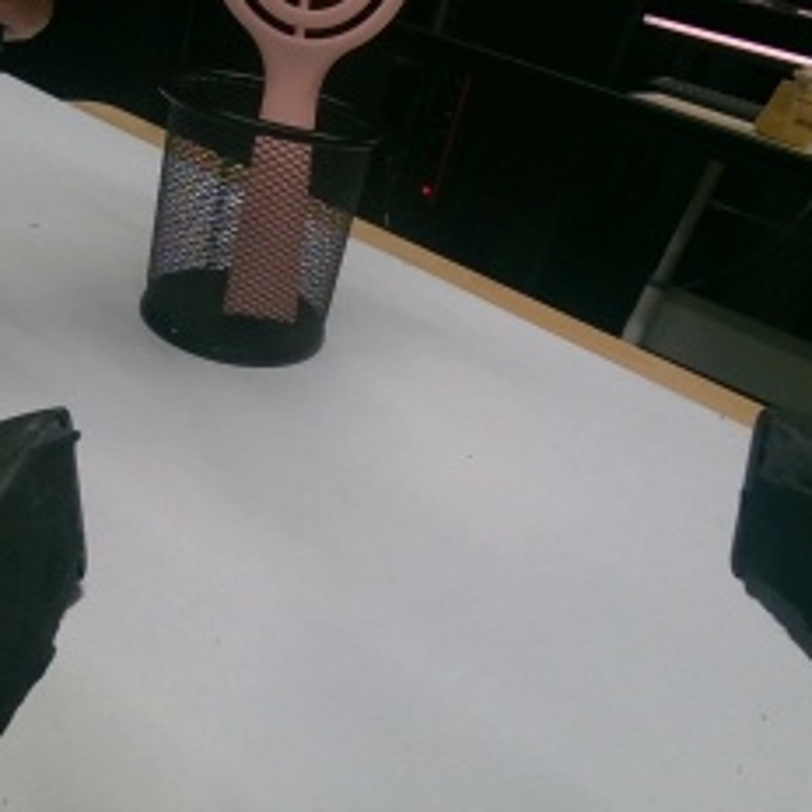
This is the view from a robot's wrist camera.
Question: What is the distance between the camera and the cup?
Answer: 279 mm

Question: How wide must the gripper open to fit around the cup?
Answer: 77 mm

